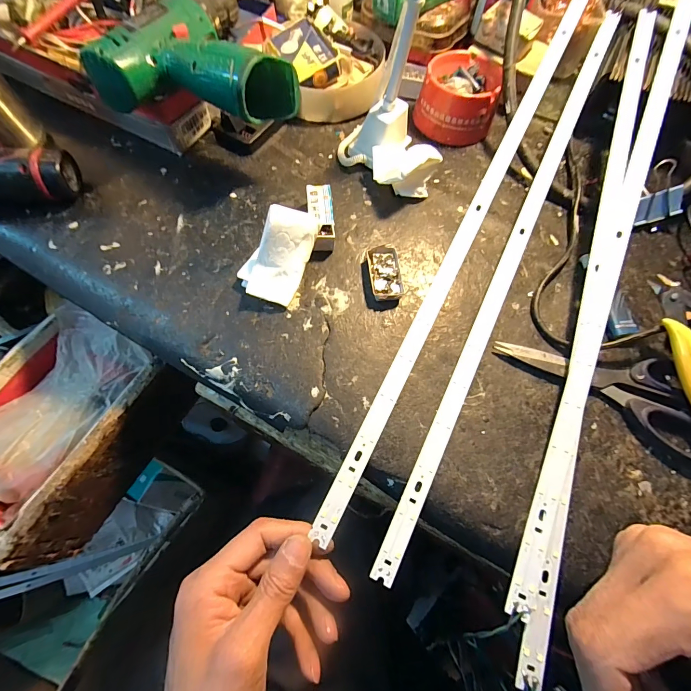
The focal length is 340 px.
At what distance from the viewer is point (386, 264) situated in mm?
295

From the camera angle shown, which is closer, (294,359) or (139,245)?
(294,359)

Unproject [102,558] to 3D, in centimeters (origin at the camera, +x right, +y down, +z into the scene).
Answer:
(-48.1, 42.2, 68.1)

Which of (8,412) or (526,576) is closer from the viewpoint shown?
(526,576)

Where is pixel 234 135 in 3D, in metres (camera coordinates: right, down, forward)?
(-0.114, -0.215, 0.351)

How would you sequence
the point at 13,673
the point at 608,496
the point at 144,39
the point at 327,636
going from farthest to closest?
the point at 13,673, the point at 144,39, the point at 608,496, the point at 327,636

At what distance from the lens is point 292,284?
28.1cm

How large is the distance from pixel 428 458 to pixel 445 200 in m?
0.247

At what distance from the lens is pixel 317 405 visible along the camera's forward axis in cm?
25.4

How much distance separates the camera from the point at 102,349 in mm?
348

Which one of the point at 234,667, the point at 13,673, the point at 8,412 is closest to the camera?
the point at 234,667

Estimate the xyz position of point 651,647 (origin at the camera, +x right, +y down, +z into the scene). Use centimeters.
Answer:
(12.4, 12.3, 13.9)

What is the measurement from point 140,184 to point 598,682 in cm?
46.3

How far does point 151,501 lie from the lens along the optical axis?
65.8 centimetres

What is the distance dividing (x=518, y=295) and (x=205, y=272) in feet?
0.893

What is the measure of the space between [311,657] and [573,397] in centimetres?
24.7

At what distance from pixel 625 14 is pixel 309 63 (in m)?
0.342

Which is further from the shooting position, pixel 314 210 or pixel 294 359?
pixel 314 210

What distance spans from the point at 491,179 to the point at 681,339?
194mm

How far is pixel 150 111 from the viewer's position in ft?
1.010

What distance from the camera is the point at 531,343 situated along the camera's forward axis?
0.937ft

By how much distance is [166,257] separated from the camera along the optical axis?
299 millimetres

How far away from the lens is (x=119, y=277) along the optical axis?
0.956ft
